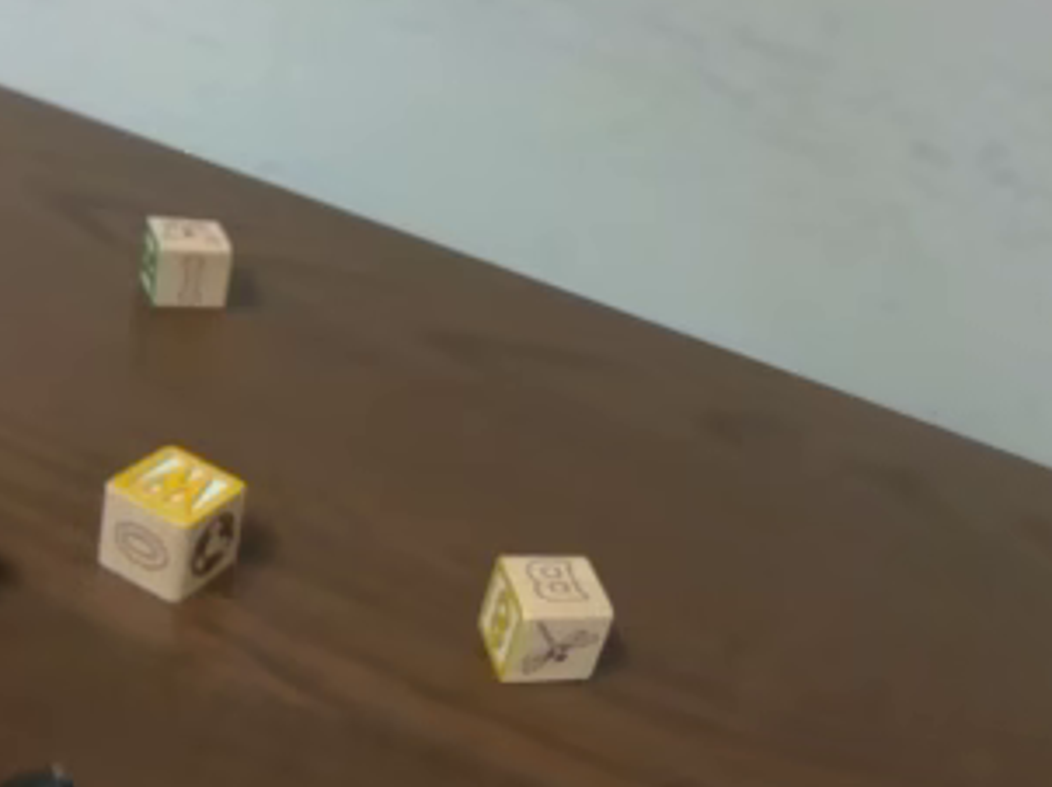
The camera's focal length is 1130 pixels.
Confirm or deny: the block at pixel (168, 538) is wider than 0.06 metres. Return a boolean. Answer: false
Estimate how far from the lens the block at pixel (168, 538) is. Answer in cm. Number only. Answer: 33.1
